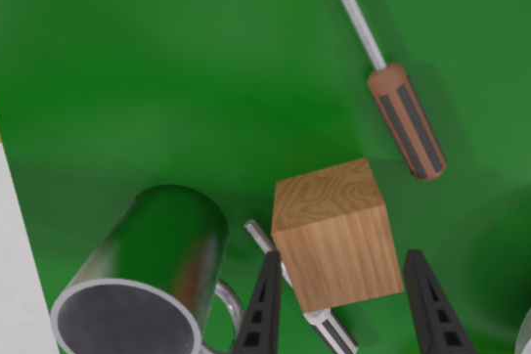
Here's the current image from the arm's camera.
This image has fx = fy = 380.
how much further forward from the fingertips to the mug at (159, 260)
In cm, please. Around 1.6 centimetres forward.
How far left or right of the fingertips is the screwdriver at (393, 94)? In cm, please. From here, 2.8 centimetres to the right.
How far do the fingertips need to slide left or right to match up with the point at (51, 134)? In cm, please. That's 16.0 centimetres to the left.
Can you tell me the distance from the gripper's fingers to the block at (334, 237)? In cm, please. 3.9 centimetres away.
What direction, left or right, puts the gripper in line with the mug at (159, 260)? Looks like left.
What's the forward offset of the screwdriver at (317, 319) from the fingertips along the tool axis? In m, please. Roughly 0.046 metres.
